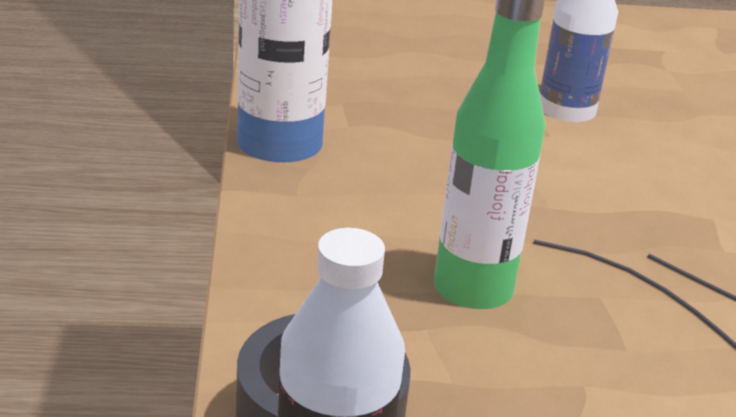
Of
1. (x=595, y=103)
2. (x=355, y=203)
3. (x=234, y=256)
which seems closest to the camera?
(x=234, y=256)

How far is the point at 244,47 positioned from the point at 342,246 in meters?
0.433

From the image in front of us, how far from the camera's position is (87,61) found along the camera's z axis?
274.7 centimetres

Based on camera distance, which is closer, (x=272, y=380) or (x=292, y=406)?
(x=292, y=406)

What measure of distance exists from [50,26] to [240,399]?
8.210 feet

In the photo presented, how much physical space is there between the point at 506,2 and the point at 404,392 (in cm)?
24.7

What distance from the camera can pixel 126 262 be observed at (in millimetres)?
2023

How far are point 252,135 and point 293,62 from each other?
0.263ft

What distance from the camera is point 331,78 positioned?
1070mm

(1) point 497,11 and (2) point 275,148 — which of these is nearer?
(1) point 497,11

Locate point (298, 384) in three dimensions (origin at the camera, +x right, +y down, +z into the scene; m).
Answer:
(-0.033, 0.082, 0.501)

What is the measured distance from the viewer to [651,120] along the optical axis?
1048 mm

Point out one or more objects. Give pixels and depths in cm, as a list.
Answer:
- bottle [493, 166]: 70.4 cm

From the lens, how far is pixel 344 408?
1.636ft

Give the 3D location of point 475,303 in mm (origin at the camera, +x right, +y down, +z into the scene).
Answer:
(77, 68, 764)

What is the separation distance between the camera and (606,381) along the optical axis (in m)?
0.711

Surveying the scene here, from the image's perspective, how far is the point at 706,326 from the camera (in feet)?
2.530

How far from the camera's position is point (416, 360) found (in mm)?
714
